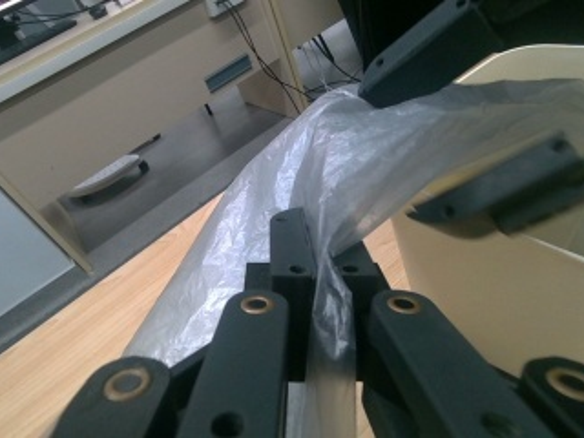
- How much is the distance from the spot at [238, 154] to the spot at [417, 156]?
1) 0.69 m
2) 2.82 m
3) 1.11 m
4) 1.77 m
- 4) 1.77 m
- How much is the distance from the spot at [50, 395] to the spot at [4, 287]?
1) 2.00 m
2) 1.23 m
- 2) 1.23 m
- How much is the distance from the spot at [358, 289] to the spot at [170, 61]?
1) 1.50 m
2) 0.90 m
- 1) 1.50 m
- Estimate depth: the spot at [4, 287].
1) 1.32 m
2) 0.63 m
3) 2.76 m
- 1) 1.32 m
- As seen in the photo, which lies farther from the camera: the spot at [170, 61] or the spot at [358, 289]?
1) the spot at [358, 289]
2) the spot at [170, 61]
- 2) the spot at [170, 61]
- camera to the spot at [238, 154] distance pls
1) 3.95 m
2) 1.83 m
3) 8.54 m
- 2) 1.83 m
